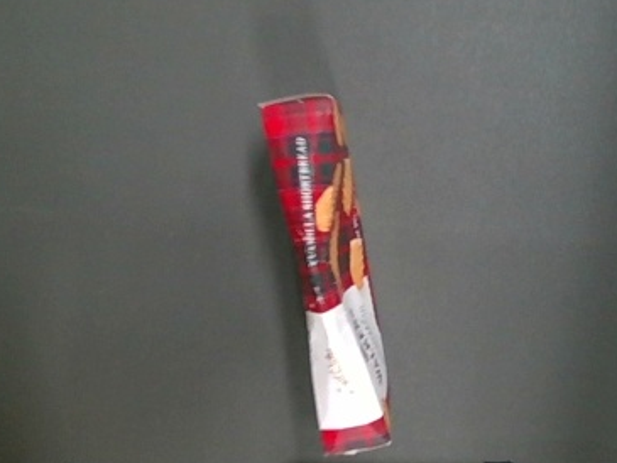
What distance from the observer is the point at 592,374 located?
1.547ft

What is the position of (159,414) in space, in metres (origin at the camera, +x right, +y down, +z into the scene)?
(-0.113, 0.140, 0.497)

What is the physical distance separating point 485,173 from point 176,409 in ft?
0.949

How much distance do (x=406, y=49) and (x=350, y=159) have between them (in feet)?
0.281

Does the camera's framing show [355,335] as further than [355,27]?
No

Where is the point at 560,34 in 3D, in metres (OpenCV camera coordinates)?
(0.176, -0.137, 0.455)

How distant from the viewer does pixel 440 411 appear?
0.482m

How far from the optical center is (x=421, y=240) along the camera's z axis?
47.3 centimetres

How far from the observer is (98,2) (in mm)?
476

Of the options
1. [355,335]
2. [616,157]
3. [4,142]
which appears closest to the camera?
[355,335]

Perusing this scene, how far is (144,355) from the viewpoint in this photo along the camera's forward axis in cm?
49.4

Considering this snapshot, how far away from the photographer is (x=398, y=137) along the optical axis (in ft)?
1.537

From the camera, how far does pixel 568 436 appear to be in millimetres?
476

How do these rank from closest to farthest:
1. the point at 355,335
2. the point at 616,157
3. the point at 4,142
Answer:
the point at 355,335 → the point at 616,157 → the point at 4,142

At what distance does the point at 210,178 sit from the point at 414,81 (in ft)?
0.529

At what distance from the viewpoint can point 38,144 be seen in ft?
1.598

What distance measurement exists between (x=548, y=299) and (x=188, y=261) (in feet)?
0.871

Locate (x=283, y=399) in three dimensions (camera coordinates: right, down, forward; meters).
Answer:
(-0.019, 0.127, 0.490)

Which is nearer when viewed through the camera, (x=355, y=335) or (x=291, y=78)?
(x=355, y=335)

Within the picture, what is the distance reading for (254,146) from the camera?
476 millimetres

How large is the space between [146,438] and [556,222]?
347 mm

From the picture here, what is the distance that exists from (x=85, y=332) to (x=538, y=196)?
0.349 metres
